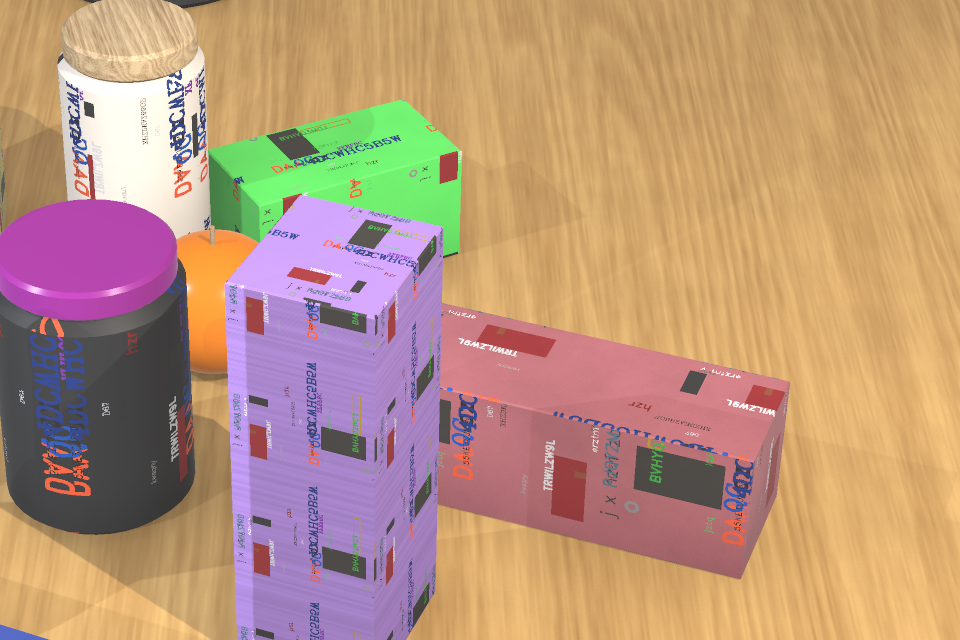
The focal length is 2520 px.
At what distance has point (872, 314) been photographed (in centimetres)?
135.1

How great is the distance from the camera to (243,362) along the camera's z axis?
1020mm

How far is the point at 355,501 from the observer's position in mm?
1038

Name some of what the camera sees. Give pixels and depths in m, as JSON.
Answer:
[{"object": "box", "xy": [607, 440], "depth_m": 1.148}]

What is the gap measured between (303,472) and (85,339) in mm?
134

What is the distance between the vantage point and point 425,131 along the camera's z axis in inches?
53.80

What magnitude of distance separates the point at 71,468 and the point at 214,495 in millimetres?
83

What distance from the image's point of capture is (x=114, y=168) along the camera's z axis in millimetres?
1277

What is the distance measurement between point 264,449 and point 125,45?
0.983ft

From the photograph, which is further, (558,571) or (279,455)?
(558,571)

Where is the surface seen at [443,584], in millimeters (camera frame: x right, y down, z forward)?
(-17, 122, 1157)

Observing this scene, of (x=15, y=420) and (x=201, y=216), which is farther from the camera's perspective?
(x=201, y=216)

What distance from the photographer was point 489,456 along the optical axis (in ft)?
3.864

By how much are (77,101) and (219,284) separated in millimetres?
119

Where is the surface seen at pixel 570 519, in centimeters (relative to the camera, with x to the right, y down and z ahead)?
(4.2, 9.4, 118.1)

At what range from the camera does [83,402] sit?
1.129 m

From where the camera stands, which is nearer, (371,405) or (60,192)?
(371,405)

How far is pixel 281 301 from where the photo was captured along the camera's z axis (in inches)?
39.20
